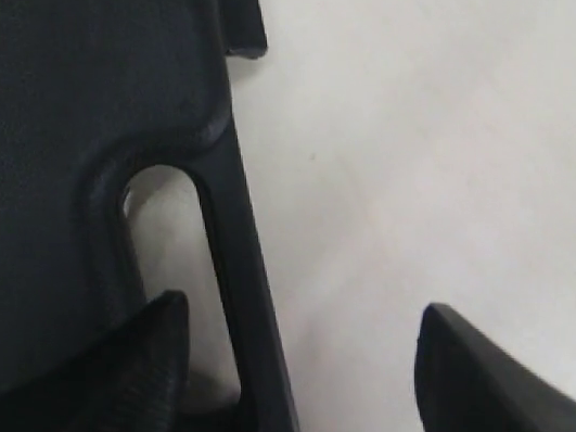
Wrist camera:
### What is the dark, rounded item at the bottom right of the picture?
A gripper fingertip.

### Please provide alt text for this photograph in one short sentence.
A close view of a black object with a handle-like bar resting on a pale surface, with two dark gripper fingertips at the bottom.

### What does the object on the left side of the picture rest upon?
A pale, flat surface.

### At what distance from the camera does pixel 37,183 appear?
0.136 metres.

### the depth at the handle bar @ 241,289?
0.155 metres.

